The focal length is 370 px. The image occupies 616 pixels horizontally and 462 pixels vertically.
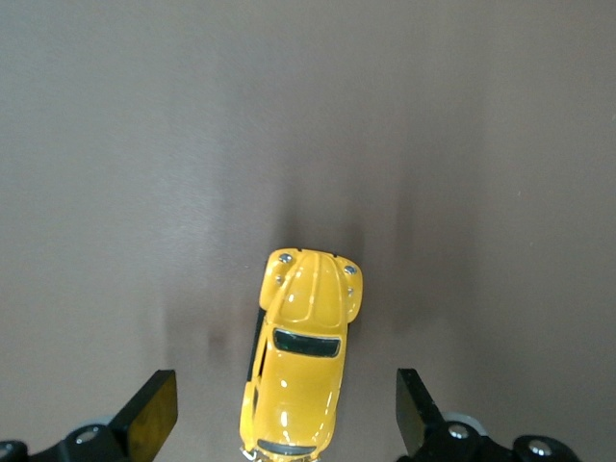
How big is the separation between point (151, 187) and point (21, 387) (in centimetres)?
11.5

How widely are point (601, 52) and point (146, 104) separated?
0.750ft

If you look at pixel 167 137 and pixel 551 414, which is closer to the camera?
pixel 167 137

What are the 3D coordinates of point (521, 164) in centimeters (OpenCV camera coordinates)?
(10.8, -3.6, 19.0)

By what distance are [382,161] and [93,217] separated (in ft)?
0.465

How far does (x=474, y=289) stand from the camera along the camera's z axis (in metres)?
0.192

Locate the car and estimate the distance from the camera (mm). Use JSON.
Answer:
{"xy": [300, 361], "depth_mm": 158}

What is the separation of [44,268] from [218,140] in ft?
0.337

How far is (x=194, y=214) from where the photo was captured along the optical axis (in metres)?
0.180

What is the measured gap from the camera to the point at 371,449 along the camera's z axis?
0.194m

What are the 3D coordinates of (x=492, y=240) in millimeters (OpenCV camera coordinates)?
(93, 3, 191)

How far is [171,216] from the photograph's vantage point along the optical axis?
179 mm

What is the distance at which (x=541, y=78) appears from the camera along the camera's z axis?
0.617ft

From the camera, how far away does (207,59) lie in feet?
0.577

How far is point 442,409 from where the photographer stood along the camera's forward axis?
19.5cm

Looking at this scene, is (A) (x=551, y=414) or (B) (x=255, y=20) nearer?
(B) (x=255, y=20)

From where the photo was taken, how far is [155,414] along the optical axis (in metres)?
0.130
